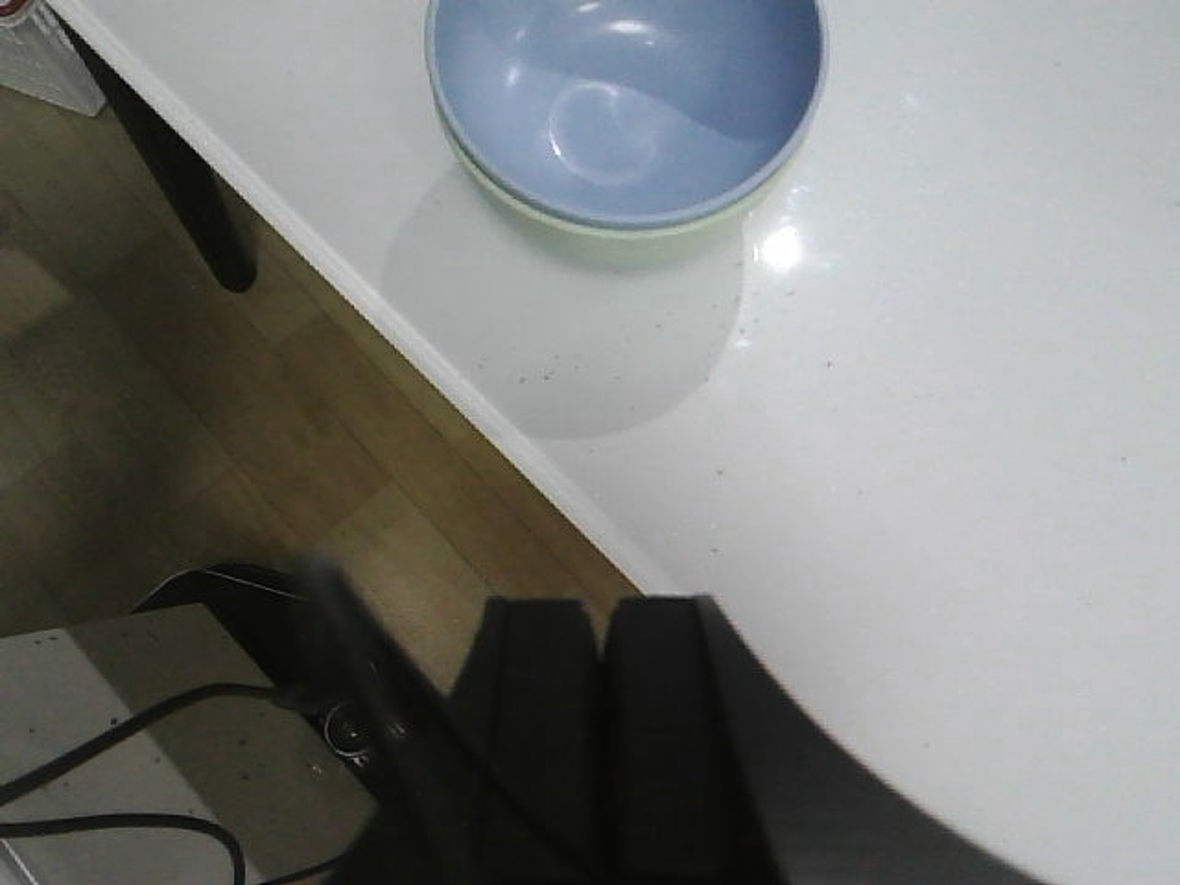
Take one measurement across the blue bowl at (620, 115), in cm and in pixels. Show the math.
Real size: about 12.1 cm
Edge pixels: (441, 115), (808, 115)
Apparent size = 808 - 441 = 367 px
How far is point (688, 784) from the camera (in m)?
0.083
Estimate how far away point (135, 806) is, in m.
0.574
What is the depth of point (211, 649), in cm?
83.2
